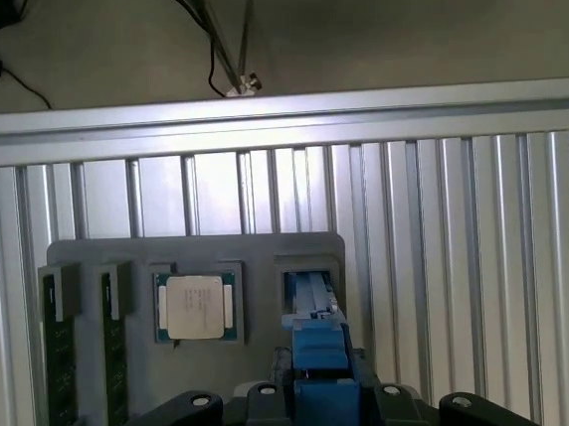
Is the grey plastic holder tray at pixel (121, 253) out past 40 cm from the camera? Answer yes or no.
Answer:
No.
How much distance lies between pixel (99, 340) and the small square silver chip at pixel (195, 306), point to point?
Answer:
6.2 cm.
Find the depth of the small square silver chip at pixel (195, 306).
Answer:
25.6 cm.
Let me know the depth of pixel (99, 340).
Answer:
24.6 cm.
How far apart are pixel (6, 303) and the grey plastic holder tray at pixel (121, 253) in real space, point to point?
Answer:
9.4 cm.
Find the distance between pixel (211, 245) and the camera.
Answer:
26.9 cm.
Pixel (260, 176) is how far from the camera?
Answer:
27.7 cm.
Depth reading at pixel (106, 216)?
Answer:
27.7 cm.
